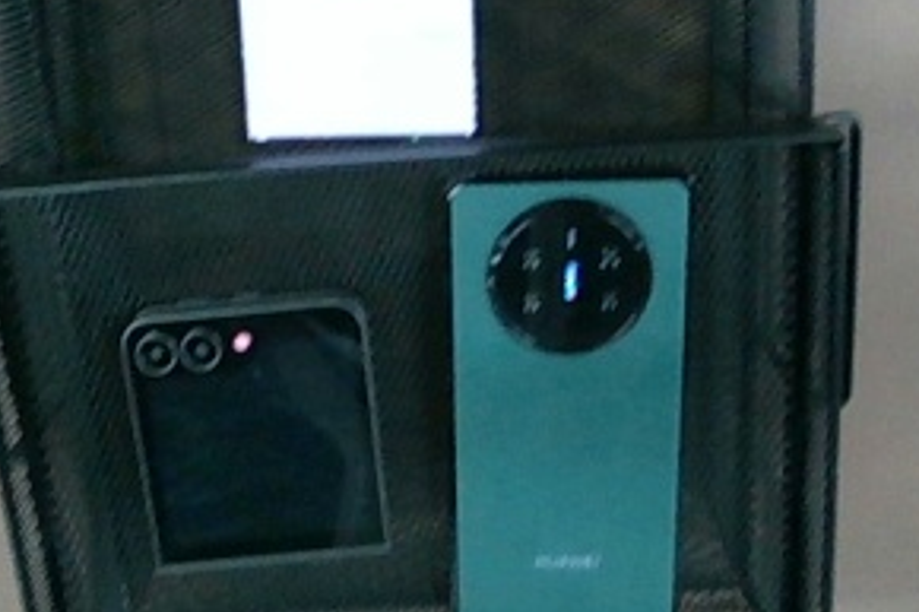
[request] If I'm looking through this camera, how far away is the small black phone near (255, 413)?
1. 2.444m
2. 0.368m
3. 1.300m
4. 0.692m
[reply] 2
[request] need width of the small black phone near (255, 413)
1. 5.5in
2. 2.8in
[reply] 2
